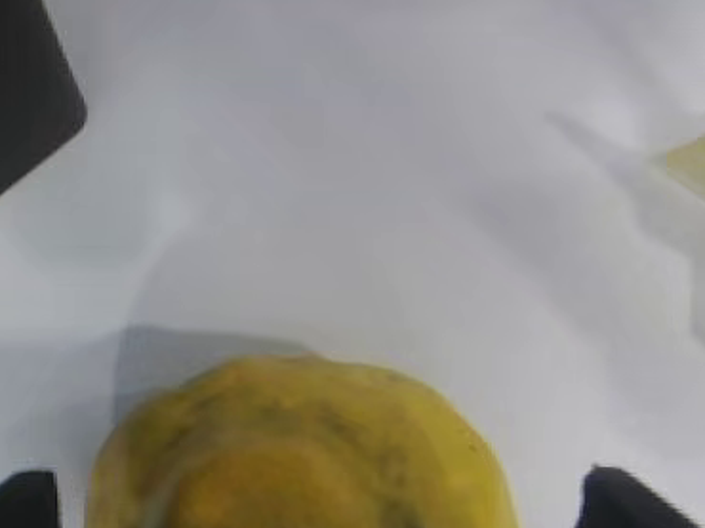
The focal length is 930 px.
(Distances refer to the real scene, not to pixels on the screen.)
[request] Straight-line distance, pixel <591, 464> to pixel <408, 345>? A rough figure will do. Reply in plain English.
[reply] About 2in apart.
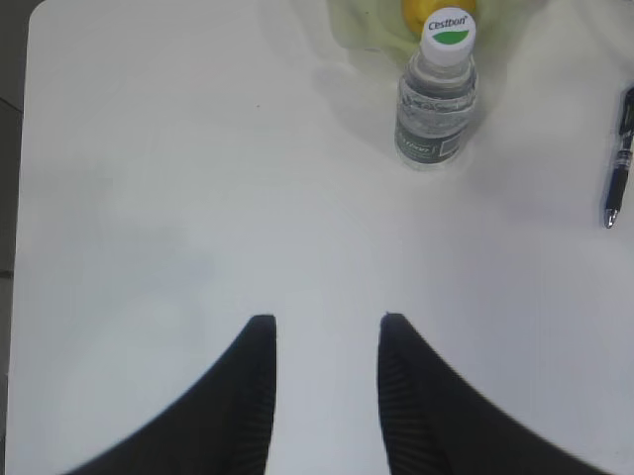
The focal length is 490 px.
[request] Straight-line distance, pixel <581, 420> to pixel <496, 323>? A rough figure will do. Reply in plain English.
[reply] About 4in apart.
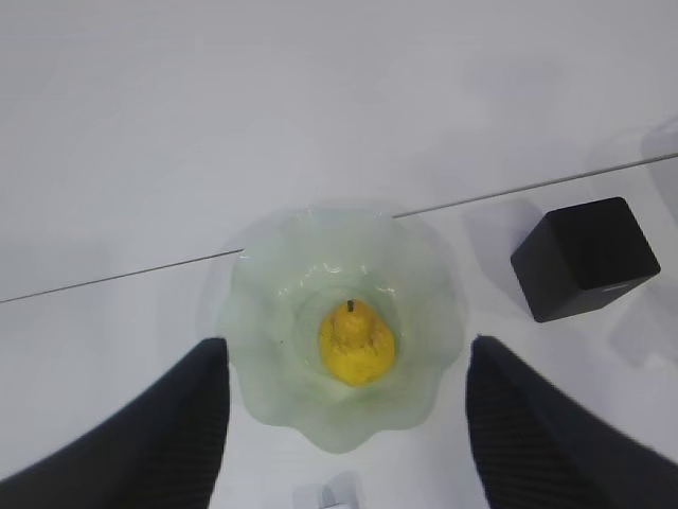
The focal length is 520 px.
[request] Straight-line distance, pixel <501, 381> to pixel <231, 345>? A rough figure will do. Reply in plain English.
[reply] About 15in apart.
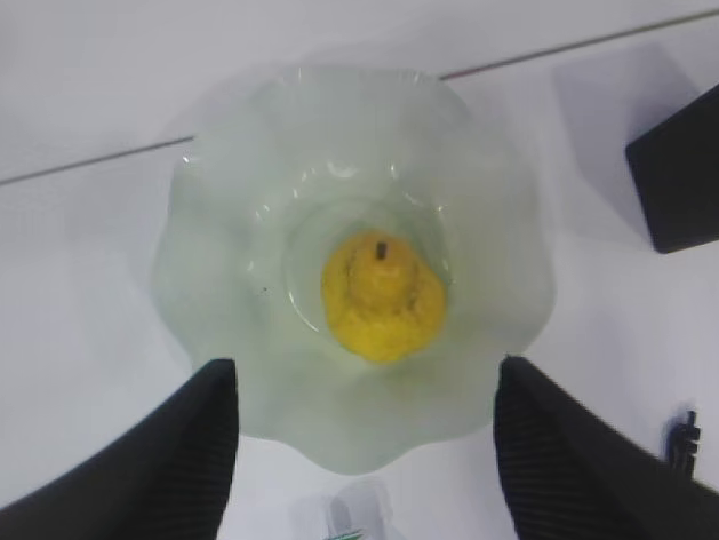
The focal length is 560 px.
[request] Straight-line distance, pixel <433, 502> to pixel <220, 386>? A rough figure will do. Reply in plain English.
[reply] About 11in apart.
